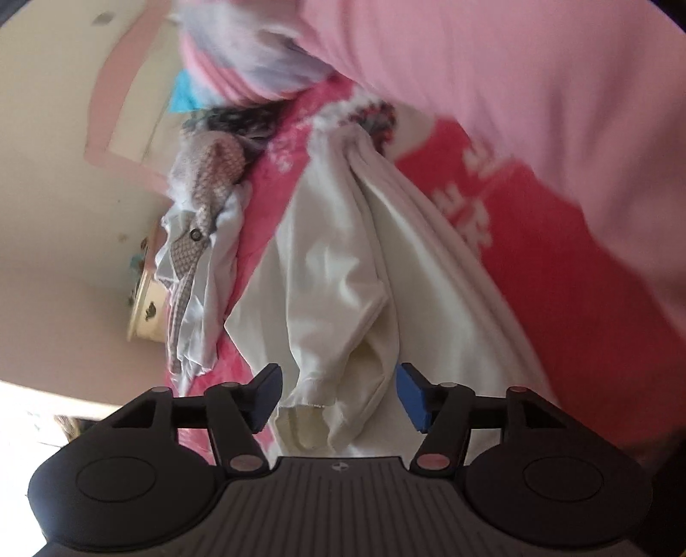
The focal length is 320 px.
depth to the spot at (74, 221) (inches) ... 48.8
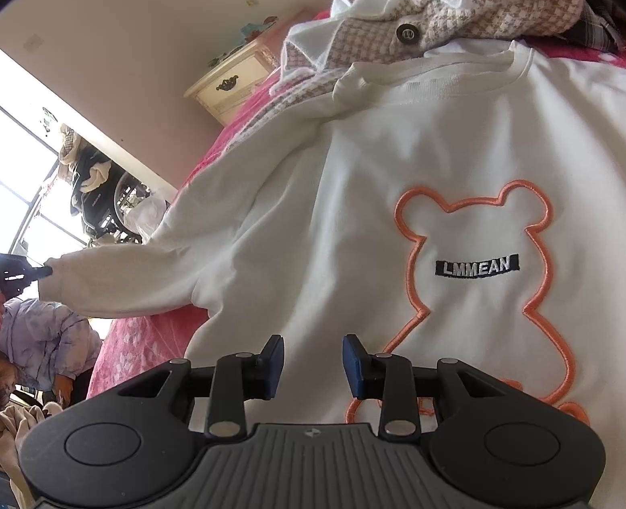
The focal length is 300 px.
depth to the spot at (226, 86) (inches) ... 40.9
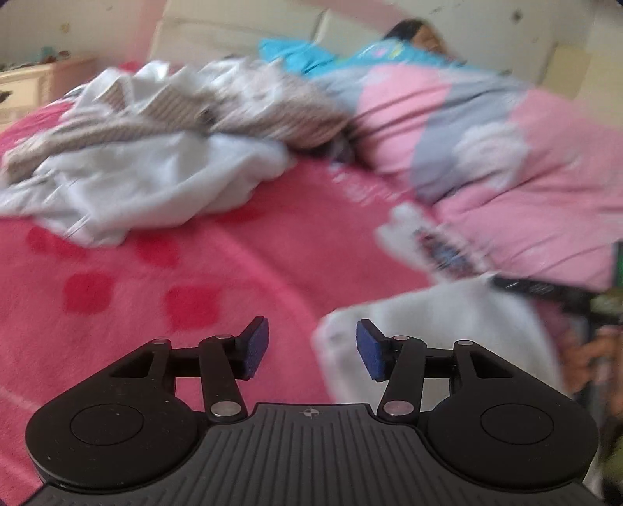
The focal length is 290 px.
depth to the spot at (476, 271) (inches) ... 15.7
